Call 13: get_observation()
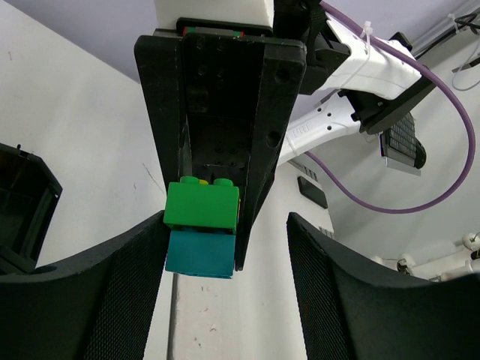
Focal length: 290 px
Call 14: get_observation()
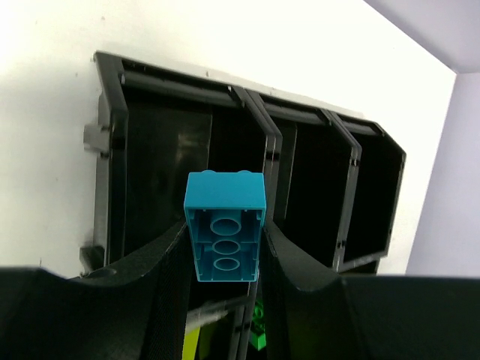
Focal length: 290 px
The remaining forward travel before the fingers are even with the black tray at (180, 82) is 11.2 centimetres.
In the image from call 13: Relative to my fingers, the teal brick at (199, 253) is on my left.
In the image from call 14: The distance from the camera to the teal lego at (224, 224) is 13.1 centimetres.
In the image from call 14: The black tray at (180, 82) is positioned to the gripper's left.
